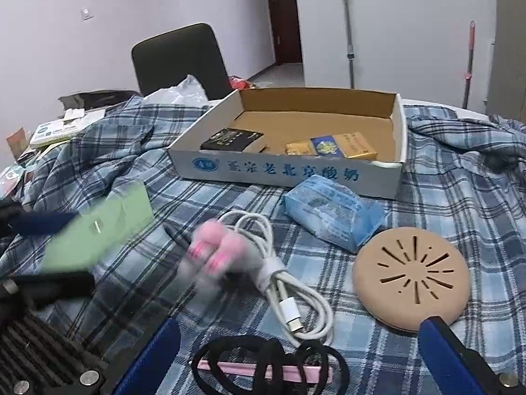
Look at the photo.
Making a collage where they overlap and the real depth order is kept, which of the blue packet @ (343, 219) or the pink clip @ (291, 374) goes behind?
The blue packet
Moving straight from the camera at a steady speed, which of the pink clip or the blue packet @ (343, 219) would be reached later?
The blue packet
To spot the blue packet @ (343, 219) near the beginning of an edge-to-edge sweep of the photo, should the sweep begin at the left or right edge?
Right
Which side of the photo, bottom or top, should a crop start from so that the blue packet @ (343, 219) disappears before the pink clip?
Top
